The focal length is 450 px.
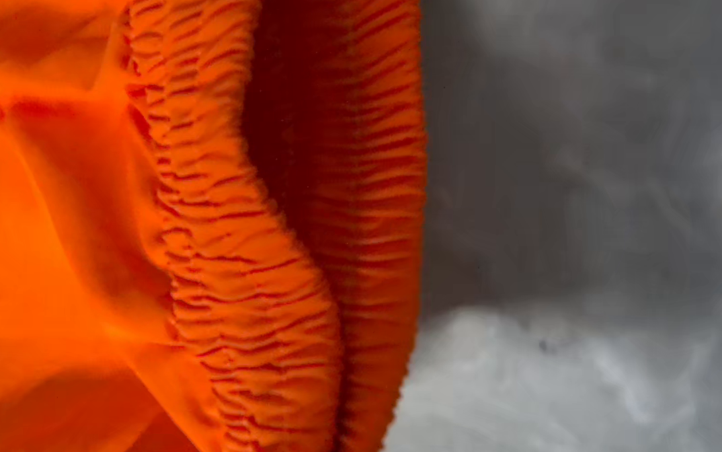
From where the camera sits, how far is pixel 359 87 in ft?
0.315

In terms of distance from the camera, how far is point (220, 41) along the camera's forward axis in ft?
0.296

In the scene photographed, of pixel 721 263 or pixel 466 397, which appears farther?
pixel 466 397

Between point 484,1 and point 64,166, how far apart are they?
0.377ft

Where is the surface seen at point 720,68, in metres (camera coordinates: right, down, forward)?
(0.060, -0.025, 0.089)

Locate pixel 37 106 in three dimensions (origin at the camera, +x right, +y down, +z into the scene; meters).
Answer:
(-0.098, -0.034, 0.124)

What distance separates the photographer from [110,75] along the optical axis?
113 mm

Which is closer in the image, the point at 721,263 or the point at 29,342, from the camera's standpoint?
the point at 721,263

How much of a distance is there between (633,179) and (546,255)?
2.1cm

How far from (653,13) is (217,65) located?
7.8 cm

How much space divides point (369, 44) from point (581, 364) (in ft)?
0.277

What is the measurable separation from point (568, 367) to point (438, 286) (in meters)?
0.034

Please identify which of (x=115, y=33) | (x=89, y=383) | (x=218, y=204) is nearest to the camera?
(x=218, y=204)

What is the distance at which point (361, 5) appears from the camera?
0.308 ft

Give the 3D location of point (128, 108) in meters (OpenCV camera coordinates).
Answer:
(-0.062, -0.029, 0.114)

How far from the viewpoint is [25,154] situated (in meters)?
0.124

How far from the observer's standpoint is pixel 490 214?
10.9 centimetres

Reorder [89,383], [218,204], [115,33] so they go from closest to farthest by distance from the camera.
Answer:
[218,204] < [115,33] < [89,383]

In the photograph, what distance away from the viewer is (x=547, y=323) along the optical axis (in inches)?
4.49

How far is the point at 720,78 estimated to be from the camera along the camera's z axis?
0.293ft

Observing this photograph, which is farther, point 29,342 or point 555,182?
point 29,342

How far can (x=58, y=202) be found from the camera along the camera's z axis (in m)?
0.121

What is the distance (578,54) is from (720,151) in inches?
1.15
